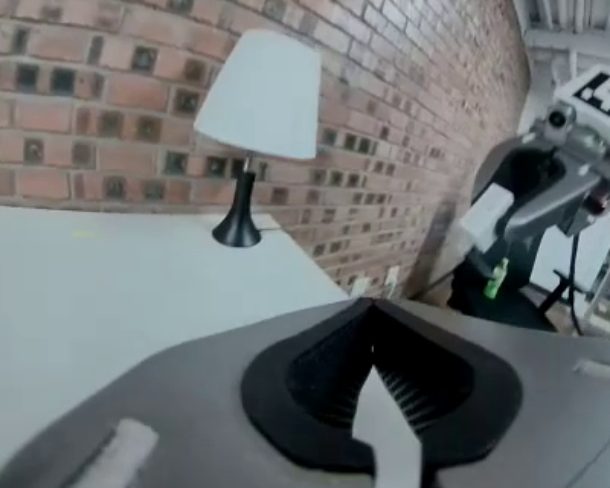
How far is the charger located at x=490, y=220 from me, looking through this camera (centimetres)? 12.2
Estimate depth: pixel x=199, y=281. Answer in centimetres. 34.4
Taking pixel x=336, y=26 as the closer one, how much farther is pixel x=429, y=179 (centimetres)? 55.0
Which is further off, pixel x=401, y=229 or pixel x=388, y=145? pixel x=401, y=229
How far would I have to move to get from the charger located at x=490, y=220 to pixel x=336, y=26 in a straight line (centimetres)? 58.0
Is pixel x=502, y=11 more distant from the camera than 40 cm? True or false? True
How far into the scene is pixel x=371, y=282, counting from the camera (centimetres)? 108.6
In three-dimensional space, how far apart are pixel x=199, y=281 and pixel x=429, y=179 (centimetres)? 101.5
